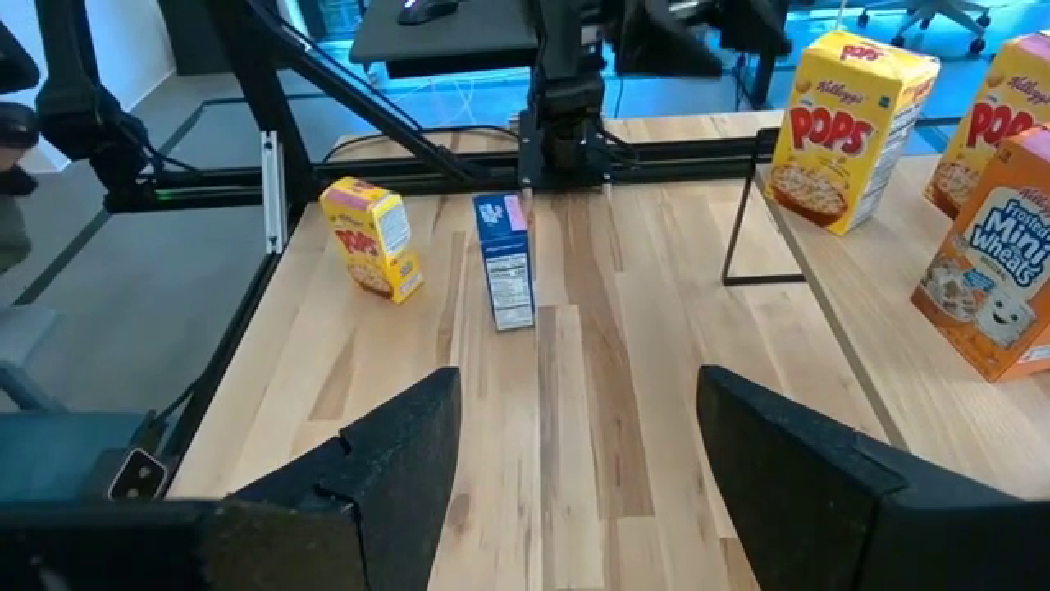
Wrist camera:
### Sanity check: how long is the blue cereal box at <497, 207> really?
I'd guess 135 mm.

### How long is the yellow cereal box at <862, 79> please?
It comes to about 126 mm.

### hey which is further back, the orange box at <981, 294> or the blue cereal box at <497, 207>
The blue cereal box, it's more distant.

